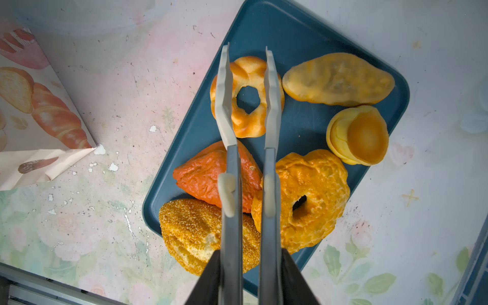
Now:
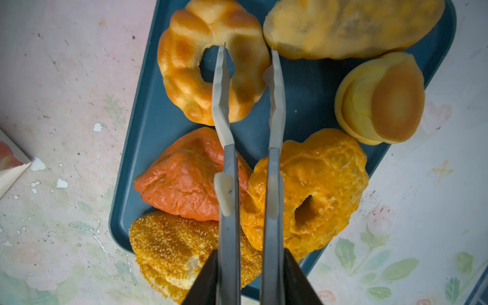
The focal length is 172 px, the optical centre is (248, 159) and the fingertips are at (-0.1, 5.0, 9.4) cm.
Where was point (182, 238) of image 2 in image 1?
[204, 218]
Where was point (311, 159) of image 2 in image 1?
[307, 166]
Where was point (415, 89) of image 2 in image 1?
[379, 130]
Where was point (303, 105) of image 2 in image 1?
[305, 133]
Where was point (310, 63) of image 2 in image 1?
[312, 105]
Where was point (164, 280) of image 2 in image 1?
[185, 250]
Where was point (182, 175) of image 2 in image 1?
[215, 167]
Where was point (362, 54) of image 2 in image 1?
[345, 103]
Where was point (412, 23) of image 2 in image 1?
[375, 89]
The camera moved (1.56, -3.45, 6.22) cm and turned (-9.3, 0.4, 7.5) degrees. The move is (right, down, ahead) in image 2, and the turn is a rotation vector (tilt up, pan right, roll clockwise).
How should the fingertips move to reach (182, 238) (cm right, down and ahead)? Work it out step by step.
Same point in image 1: (204, 218)
Lens distortion: small
With the camera's turn undone = (204, 218) rotated by (9.3, -0.4, -7.5) degrees = (211, 193)
Disparity in y = 193 − 238 = -45 px
Pixels from centre = 193 − 159 = 34 px
Depth = (focal length × move down − pixels from centre × move ahead) / disparity = (172 × (-3.45) − 34 × 6.22) / (-45) = (-593.4 − 211.48) / (-45) = -804.88 / (-45) = 17.9 cm
Right of the camera ≈ -6.8 cm
Down from the camera ≈ 7.7 cm
From the fingertips = (right, down, depth) − fingertips = (-6.8, 7.7, 17.9) − (-0.1, 5.0, 9.4) = (-6.7, 2.7, 8.5) cm
Would closing now pinch that exact spot? no
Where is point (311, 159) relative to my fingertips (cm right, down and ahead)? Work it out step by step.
Same point in image 1: (307, 166)
Lens distortion: small
With the camera's turn undone = (307, 166) rotated by (9.3, -0.4, -7.5) degrees = (305, 130)
Disparity in y = 130 − 159 = -29 px
Pixels from centre = 130 − 159 = -29 px
Depth = (focal length × move down − pixels from centre × move ahead) / disparity = (172 × (-3.45) − (-29) × 6.22) / (-29) = (-593.4 − (-180.38)) / (-29) = -413.02 / (-29) = 14.2 cm
Right of the camera = (x − centre x) × depth / focal length = (311 − 248) × 14.2 / 172 = 5.2 cm
Down from the camera = (y − centre y) × depth / focal length = (159 − 159) × 14.2 / 172 = 0.0 cm
From the fingertips = (right, down, depth) − fingertips = (5.2, 0.0, 14.2) − (-0.1, 5.0, 9.4) = (5.3, -5.0, 4.8) cm
Would closing now pinch that exact spot? no
